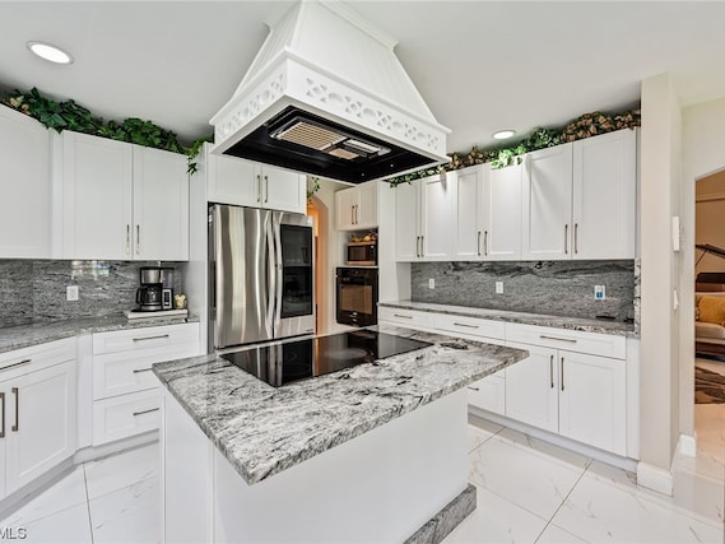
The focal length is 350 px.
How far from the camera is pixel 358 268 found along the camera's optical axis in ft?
13.3

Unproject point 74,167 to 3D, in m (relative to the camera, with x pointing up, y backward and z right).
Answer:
(0.73, -2.37, -2.01)

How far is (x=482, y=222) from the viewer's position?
330cm

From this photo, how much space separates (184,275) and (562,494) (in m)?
3.24

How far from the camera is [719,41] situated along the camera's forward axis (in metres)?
1.82

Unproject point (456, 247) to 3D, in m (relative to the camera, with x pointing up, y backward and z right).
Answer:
(0.24, -3.49, 0.92)

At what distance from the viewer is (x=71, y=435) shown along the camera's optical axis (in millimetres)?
2210

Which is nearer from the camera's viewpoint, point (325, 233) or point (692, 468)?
point (692, 468)

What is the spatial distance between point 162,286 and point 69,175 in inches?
40.5

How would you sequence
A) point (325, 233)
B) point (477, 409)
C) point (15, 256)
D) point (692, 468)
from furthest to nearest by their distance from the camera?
point (325, 233) > point (477, 409) > point (692, 468) > point (15, 256)

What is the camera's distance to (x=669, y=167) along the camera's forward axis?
7.04ft

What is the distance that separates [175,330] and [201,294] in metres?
0.33

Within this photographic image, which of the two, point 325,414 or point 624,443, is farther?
point 624,443

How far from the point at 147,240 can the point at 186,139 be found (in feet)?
3.15

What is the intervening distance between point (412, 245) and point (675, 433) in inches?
98.7

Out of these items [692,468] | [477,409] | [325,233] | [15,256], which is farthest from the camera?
[325,233]

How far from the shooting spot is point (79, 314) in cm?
268

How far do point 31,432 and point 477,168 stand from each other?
379 centimetres

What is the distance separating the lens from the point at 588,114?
104 inches

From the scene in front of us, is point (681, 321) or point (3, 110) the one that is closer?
point (3, 110)

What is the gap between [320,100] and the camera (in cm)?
117

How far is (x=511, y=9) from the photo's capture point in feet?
5.10

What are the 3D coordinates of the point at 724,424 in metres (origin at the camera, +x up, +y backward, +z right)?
(-1.29, -3.09, 3.04)
